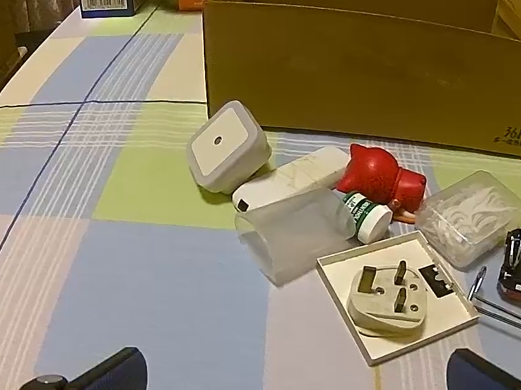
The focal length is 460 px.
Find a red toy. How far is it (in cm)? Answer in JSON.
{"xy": [375, 173], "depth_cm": 34.7}
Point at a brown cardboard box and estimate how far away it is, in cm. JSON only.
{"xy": [320, 40], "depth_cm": 35.3}
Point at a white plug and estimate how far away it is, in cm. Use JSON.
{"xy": [388, 298], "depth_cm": 28.8}
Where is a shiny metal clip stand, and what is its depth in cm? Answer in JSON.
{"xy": [498, 312], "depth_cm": 30.9}
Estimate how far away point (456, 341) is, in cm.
29.1
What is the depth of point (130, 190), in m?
0.36
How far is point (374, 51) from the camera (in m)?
0.36
